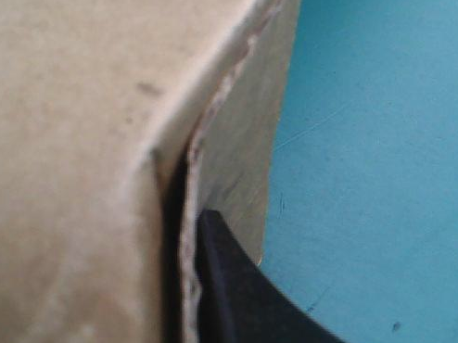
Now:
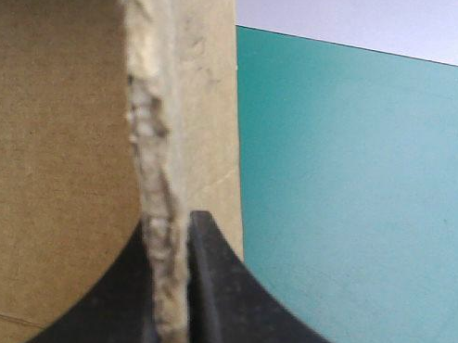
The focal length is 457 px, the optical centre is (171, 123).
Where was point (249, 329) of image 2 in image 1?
on the gripper
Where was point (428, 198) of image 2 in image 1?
out of view
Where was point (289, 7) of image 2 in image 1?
out of view
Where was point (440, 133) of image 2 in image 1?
out of view
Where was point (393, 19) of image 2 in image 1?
out of view
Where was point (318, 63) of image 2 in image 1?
out of view
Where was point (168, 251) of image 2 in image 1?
moved
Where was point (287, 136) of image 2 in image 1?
out of view
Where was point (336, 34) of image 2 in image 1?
out of view
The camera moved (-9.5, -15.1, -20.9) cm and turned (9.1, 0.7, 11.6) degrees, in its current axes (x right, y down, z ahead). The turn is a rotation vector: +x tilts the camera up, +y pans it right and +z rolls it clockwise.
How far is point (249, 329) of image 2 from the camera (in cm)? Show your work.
In image 1: it moves with the camera, so can't triangulate
Estimated depth: about 6.9 cm
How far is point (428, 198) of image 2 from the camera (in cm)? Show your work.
In image 1: out of view, so can't triangulate
Estimated depth: about 50.4 cm
